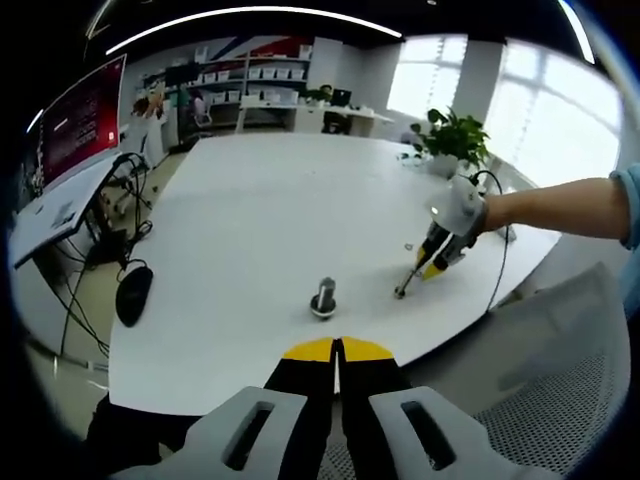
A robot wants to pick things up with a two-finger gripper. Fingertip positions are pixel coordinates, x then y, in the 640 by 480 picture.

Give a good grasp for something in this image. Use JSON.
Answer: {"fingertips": [[308, 294], [341, 300]]}

